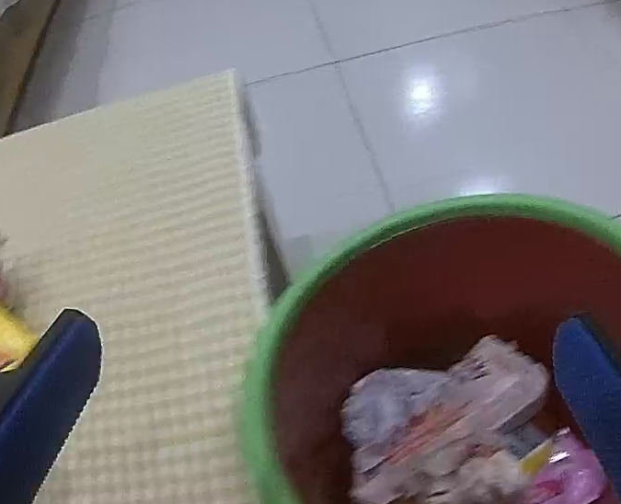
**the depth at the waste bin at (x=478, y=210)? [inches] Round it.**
13 in.

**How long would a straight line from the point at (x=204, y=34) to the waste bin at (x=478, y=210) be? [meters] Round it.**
1.24 m.

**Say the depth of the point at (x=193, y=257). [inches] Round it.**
15 in.

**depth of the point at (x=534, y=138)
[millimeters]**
978 mm.

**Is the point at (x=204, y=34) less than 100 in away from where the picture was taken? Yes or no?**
Yes.

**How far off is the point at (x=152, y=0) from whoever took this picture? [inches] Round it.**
62 in.

